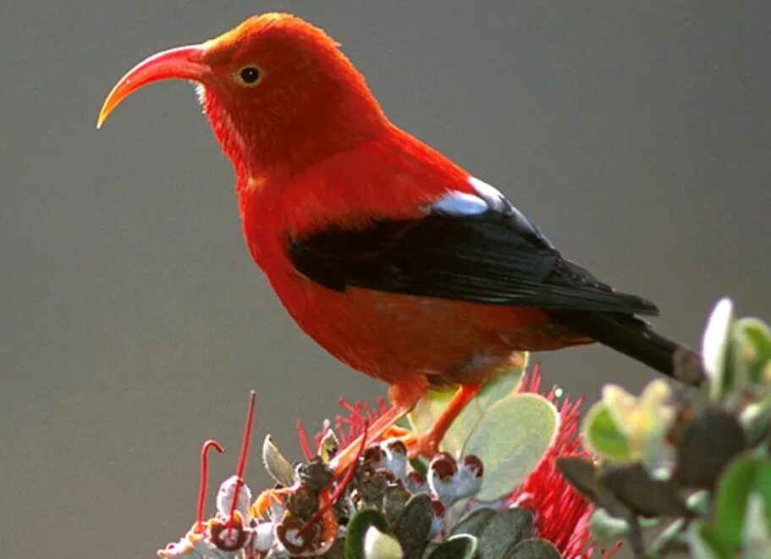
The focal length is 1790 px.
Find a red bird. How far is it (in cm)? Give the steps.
Pixel: (382, 225)
Edge pixels: (162, 52), (670, 373)
Span in the image = √((670 - 162)² + (373 - 52)²) = 601 px
Physical span ≈ 12.5 cm
Depth = focal length × physical span / span in the image = 1790 × 12.5 / 601 = 37.2 cm
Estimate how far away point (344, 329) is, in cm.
37.0
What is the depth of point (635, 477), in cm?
22.9
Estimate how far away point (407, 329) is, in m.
0.366
